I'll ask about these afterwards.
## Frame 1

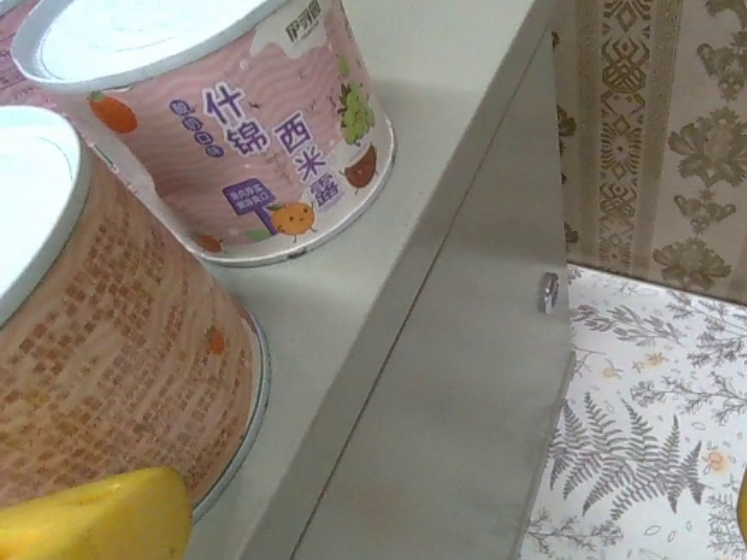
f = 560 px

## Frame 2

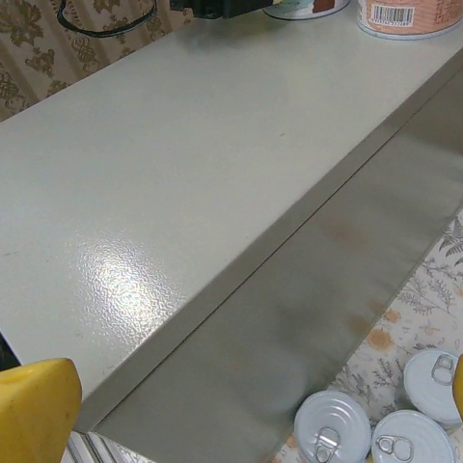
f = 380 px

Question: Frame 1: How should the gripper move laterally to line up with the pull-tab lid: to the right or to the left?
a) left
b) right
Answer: a

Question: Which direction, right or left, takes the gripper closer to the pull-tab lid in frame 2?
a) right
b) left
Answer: a

